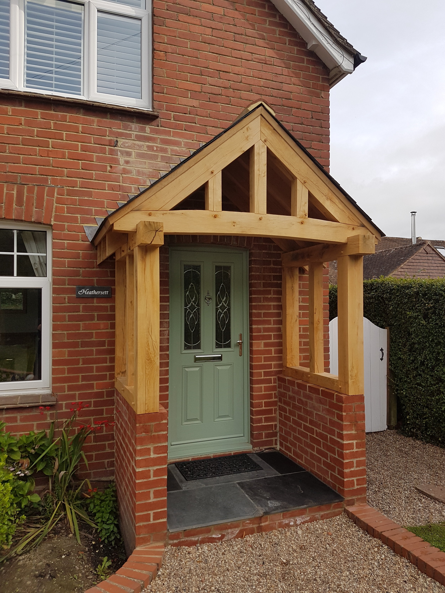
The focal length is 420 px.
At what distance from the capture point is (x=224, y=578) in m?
2.93

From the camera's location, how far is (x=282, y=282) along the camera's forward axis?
5039mm

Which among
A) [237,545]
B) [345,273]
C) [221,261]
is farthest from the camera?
[221,261]

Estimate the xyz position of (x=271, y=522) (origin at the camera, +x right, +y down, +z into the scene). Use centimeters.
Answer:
(41, 189, 350)

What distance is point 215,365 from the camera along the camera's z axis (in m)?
4.91

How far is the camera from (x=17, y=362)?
4.21 meters

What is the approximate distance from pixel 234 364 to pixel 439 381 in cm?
297

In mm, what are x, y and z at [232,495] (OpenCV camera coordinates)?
(91, 1801, 3795)

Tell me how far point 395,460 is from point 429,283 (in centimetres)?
250

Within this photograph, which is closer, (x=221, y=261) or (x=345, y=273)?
(x=345, y=273)

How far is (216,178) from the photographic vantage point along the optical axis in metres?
3.50

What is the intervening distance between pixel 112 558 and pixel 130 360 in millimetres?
1609

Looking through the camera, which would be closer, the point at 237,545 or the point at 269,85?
the point at 237,545

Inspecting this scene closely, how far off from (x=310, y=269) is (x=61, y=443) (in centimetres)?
308

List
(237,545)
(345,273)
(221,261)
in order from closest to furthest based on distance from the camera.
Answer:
(237,545), (345,273), (221,261)

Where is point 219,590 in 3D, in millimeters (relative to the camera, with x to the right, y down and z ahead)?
(-20, 1977, 2816)

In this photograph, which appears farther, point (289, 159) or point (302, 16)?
point (302, 16)

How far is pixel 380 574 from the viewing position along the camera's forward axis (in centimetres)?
296

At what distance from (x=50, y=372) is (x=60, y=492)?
1.15 metres

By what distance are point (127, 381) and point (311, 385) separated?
6.18 feet

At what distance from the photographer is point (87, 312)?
4.30m

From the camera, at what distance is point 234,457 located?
15.7 ft

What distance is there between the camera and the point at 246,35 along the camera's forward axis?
16.6 feet
